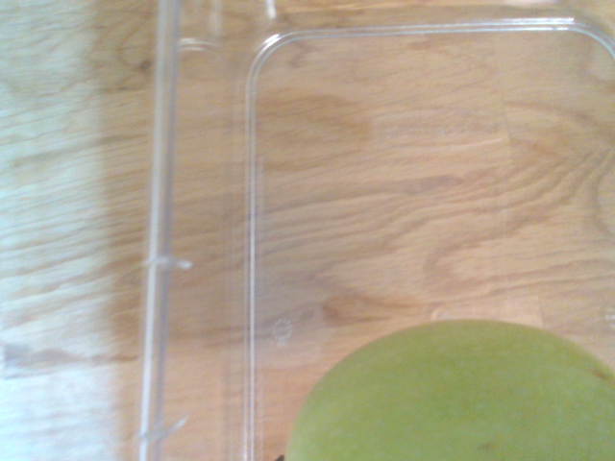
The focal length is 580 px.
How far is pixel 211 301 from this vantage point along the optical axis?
0.37 metres

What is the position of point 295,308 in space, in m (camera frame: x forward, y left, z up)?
(0.365, 0.008, -0.053)

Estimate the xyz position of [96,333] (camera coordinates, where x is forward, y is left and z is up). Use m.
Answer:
(0.368, 0.133, -0.068)

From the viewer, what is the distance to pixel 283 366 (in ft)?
1.18

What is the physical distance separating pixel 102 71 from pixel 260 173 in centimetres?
12.8

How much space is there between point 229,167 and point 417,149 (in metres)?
0.12

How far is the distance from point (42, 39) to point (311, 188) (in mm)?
208

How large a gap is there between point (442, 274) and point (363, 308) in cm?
5.4

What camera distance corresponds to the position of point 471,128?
0.38m

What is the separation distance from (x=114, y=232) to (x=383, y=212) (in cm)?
17.4

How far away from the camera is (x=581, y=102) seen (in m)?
0.38

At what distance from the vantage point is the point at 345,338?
14.23 inches

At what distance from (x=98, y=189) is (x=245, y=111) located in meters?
0.11

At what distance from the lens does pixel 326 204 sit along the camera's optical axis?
0.38m

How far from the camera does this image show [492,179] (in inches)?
14.77

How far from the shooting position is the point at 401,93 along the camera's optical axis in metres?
0.39

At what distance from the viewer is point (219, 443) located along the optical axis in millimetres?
356

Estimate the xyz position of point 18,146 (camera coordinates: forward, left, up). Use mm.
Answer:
(386, 190, 52)
